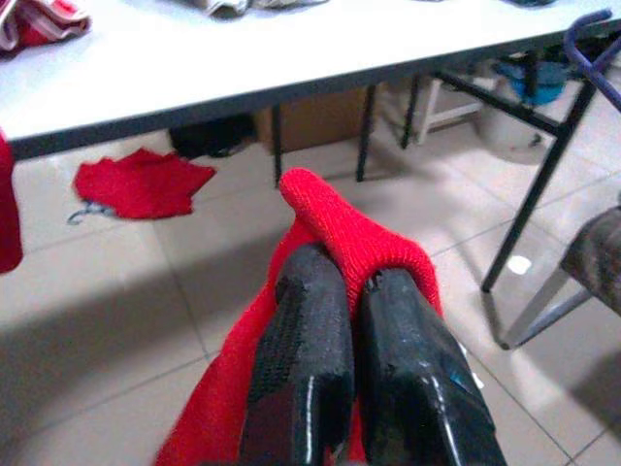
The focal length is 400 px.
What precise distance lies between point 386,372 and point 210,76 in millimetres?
322

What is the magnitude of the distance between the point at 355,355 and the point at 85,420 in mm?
974

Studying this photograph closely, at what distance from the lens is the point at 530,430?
836mm

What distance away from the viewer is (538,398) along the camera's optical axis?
88.4cm

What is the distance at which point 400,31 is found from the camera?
16.74 inches

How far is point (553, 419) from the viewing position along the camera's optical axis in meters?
0.85

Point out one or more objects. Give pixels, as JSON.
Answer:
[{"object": "small flat red cloth scrap", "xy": [142, 181]}]

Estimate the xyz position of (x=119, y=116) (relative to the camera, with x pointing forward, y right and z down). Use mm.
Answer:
(273, -135, -81)

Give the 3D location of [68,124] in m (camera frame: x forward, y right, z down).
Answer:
(0.262, -0.165, -0.072)

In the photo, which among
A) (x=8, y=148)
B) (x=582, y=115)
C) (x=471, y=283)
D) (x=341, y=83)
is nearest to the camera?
(x=8, y=148)

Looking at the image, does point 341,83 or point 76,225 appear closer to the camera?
point 341,83

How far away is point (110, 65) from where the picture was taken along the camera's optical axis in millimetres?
334

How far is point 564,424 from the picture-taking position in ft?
2.78

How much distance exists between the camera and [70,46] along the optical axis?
35.9 cm

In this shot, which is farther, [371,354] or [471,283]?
[471,283]

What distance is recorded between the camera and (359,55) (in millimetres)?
371

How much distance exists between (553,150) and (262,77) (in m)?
0.72

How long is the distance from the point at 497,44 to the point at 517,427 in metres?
0.79
